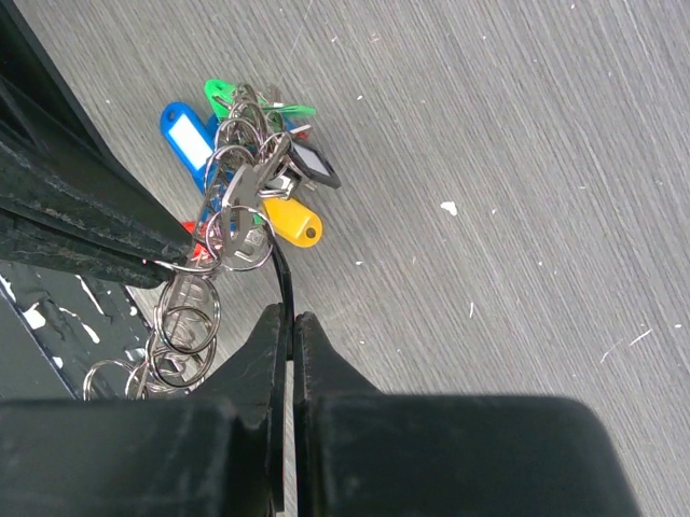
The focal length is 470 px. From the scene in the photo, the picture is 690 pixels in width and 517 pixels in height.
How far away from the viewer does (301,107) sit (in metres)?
0.25

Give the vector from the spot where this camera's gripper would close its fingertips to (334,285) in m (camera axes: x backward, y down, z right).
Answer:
(-0.133, -0.003, 0.010)

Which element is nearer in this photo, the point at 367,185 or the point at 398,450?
the point at 398,450

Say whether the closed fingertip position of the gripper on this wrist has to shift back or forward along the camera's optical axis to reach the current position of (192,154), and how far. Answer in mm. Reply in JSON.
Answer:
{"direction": "forward", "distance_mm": 94}

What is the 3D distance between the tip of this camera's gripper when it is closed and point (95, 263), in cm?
6.3

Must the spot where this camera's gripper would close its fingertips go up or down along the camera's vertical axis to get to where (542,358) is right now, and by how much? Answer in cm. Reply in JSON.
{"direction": "down", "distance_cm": 4.3}

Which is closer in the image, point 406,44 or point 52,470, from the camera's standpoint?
point 52,470

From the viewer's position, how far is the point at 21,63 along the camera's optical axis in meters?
0.10

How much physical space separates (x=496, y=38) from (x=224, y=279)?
209 millimetres

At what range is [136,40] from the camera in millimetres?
246

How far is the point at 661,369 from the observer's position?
32.0cm

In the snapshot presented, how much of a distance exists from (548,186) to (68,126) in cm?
26.6

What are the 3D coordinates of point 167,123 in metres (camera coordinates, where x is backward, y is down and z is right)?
(-0.240, -0.072, -0.094)

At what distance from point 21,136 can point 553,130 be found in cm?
28.2

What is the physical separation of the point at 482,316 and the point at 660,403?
13.8 cm

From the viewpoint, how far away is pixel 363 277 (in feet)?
0.93

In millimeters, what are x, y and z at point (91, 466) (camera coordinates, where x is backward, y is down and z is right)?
(-30, 14, -17)

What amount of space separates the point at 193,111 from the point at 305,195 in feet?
0.26

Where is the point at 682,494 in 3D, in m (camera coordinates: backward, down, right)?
(-0.335, 0.161, 0.229)

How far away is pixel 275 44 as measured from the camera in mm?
257

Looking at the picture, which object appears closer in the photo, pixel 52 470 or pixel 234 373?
pixel 52 470

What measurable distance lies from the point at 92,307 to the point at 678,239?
361mm

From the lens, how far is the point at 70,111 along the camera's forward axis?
10.4 centimetres

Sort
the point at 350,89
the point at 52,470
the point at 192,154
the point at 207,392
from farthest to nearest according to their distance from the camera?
the point at 350,89, the point at 192,154, the point at 207,392, the point at 52,470

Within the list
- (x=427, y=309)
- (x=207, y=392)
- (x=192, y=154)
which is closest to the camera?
(x=207, y=392)

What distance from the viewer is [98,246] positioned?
0.10 m

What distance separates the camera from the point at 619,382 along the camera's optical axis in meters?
0.32
